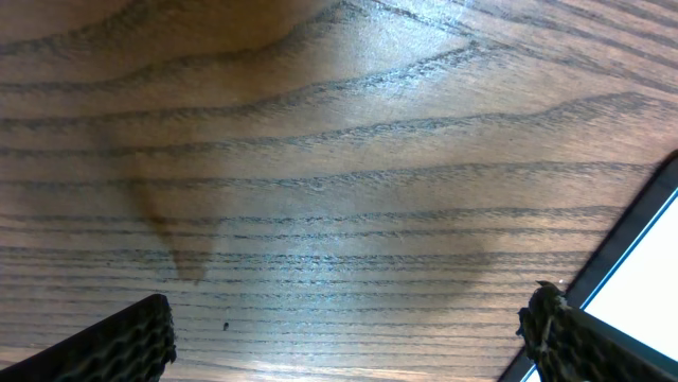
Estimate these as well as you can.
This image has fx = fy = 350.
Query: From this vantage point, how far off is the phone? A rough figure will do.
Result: approximately 12 cm
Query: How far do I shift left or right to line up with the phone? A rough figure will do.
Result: right by 10 cm
